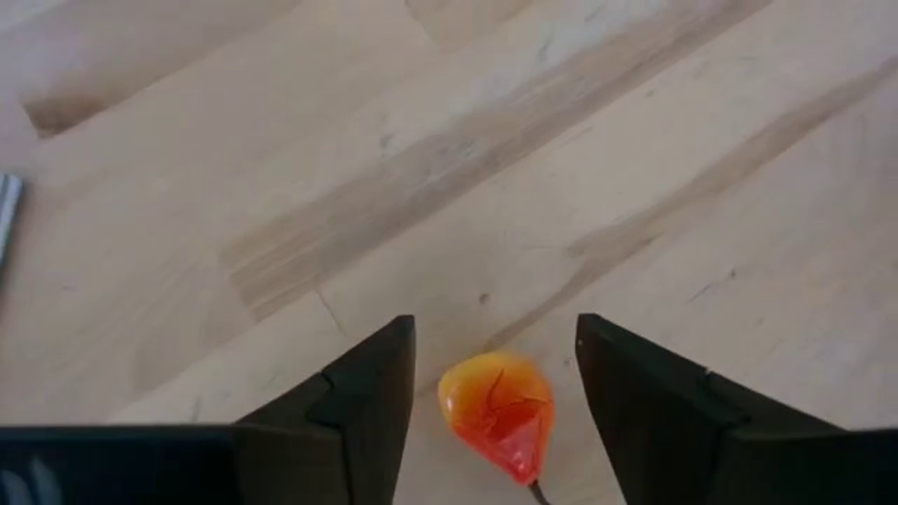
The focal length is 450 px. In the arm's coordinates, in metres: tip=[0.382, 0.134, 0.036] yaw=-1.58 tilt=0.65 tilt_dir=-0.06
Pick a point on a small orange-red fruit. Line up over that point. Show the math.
Small orange-red fruit: pixel (497, 410)
Spot straight below the gripper: (480, 344)
Gap right in the picture: about 0.001 m
Gap up in the picture: about -0.018 m
Picture right, in the arm's axes = (cos(yaw), sin(yaw)) = (cos(-1.58), sin(-1.58)) = (-0.009, -1.000)
Picture up, in the arm's axes = (-sin(yaw), cos(yaw)) = (1.000, -0.009)
Move = gap right * picture right + gap up * picture up = 0.001 * (-0.009, -1.000) + (-0.018) * (1.000, -0.009) = (-0.018, -0.001) m
Target = tip + move = (0.382, 0.134) + (-0.018, -0.001) = (0.364, 0.133) m
Length of the move = sqrt((-0.018)^2 + (-0.001)^2) = 0.018 m
Already lined up (within 0.02 m)? 0.018 < 0.02, so yes
